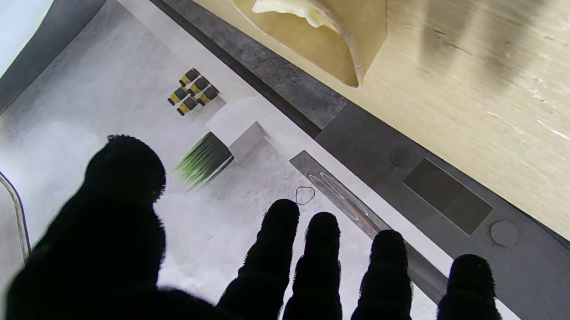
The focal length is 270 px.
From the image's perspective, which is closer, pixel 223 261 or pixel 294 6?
pixel 294 6

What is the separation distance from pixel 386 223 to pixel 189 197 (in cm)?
36.5

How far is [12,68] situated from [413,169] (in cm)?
117.0

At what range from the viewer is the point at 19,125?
2.471 feet

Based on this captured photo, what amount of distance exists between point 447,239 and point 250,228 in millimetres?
312

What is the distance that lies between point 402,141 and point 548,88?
1.036 ft

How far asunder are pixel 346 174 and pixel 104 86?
644 mm

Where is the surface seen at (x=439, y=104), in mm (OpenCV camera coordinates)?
(135, -48, 239)

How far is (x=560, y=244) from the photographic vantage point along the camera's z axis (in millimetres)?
363

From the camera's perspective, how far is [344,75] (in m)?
0.264

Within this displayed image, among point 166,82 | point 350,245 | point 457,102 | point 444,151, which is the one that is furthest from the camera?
point 166,82

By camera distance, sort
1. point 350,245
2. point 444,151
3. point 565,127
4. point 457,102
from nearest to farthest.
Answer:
point 565,127 < point 457,102 < point 444,151 < point 350,245

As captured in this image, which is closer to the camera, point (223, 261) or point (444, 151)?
point (444, 151)

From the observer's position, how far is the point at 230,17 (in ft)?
1.531

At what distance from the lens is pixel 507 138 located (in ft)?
0.695

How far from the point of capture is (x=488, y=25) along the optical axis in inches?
5.46

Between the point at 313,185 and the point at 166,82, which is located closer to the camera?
the point at 313,185

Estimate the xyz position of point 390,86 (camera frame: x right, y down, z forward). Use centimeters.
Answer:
(10.6, -7.4, 27.8)

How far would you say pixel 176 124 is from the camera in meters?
0.597

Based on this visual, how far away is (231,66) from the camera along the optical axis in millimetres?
604

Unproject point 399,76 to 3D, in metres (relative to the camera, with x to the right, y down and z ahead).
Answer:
(0.103, -0.074, 0.247)

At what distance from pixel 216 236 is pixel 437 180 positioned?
1.268 ft

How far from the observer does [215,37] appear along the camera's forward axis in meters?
0.639
